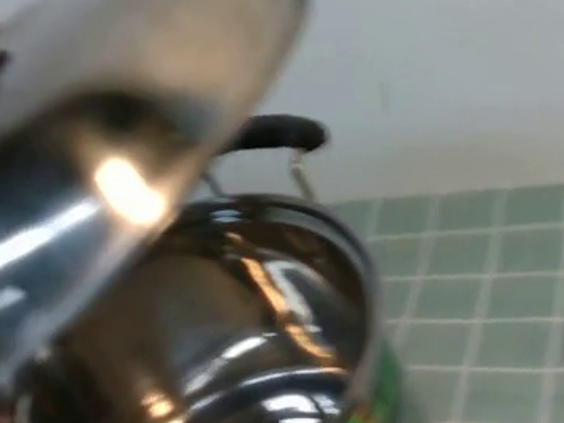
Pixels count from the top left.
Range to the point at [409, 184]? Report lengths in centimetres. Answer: ~71.3 cm
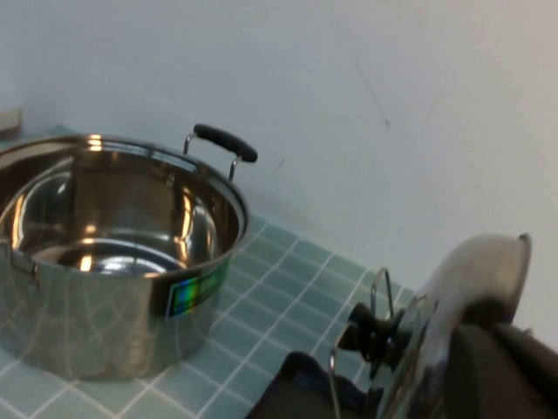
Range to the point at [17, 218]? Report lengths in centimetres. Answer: ~50.2 cm
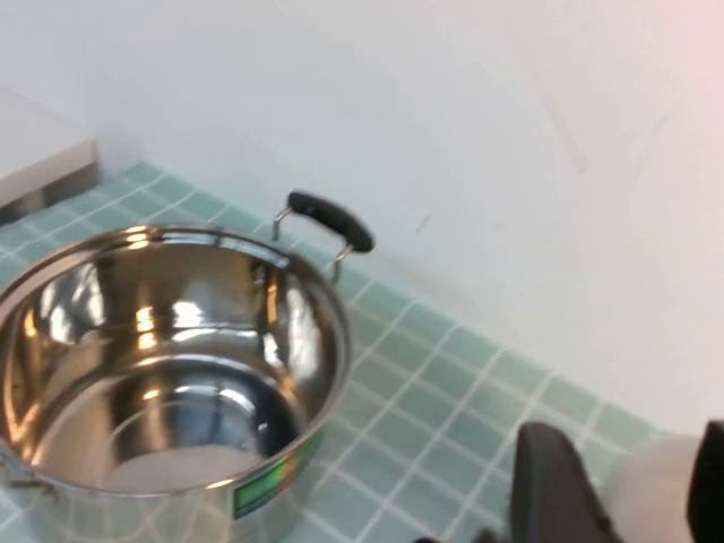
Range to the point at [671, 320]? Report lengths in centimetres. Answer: ~54.5 cm
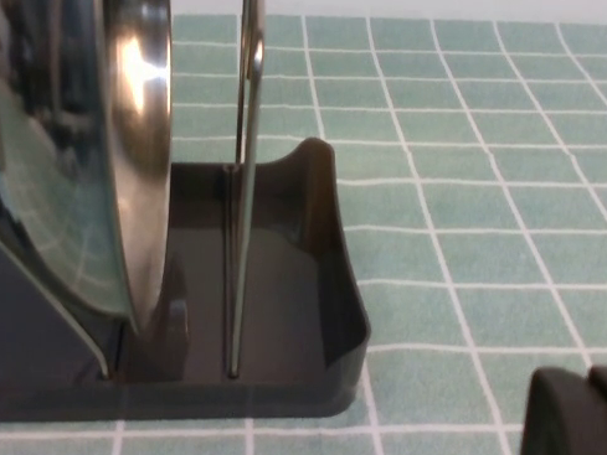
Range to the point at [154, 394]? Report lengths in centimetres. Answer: ~29.3 cm
